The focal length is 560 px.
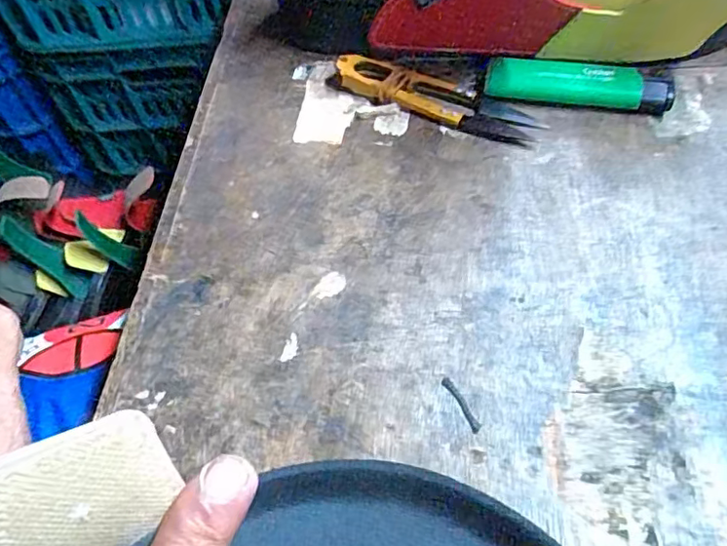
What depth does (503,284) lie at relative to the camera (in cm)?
20.6

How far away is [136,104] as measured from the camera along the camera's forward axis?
75.1cm

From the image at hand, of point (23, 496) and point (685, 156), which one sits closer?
point (23, 496)

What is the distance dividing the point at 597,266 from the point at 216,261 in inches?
5.73

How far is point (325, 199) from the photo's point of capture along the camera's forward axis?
0.238 m

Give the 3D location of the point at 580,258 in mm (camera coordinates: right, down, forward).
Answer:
(81, -5, 211)

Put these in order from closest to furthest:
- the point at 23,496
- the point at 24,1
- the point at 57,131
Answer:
1. the point at 23,496
2. the point at 24,1
3. the point at 57,131

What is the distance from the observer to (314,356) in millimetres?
196

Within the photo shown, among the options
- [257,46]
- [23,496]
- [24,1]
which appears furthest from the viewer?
[24,1]

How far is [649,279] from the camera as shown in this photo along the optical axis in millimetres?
203

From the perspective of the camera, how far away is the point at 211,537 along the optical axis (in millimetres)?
142

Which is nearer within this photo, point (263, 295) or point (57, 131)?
point (263, 295)

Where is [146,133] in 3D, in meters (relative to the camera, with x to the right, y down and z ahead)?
(-0.306, -0.197, 0.792)

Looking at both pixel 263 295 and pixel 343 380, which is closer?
pixel 343 380

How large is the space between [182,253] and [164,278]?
1.3cm

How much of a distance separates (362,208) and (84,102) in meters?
0.670

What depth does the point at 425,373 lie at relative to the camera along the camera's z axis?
0.619 ft

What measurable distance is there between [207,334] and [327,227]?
6.4 centimetres

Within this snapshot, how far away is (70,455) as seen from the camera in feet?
0.404

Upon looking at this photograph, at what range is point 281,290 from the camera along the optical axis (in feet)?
0.696

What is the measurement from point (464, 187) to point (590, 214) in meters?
0.051

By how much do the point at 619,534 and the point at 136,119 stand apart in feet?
2.556

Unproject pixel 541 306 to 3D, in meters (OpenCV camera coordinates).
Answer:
(0.063, 0.012, 0.201)
